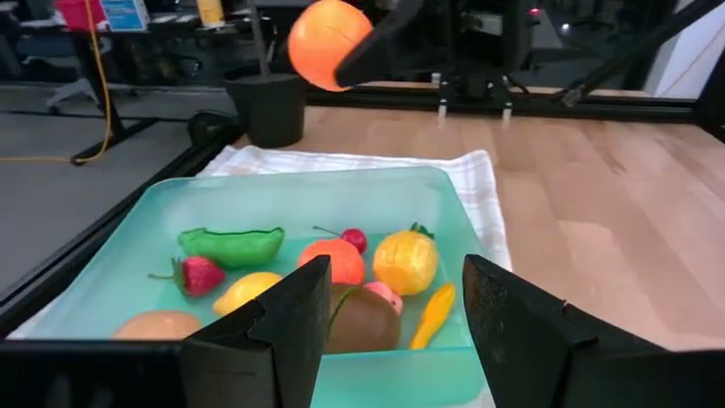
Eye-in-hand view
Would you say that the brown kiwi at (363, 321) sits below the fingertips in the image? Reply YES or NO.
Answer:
YES.
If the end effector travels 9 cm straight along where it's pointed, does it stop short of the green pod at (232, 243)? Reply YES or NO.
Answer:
YES.
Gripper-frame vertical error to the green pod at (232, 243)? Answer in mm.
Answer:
Down: 76 mm.
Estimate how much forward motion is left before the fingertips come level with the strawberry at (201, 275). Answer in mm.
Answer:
~148 mm.
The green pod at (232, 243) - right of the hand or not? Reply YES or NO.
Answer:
NO.
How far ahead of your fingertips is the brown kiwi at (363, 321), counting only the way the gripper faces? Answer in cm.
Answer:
~8.7 cm.
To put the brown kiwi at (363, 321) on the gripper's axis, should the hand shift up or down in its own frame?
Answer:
Down.
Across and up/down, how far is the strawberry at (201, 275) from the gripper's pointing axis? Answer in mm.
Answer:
Left: 137 mm, down: 89 mm.
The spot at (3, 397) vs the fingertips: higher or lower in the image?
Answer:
Lower.
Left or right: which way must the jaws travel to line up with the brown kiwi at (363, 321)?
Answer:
Left.
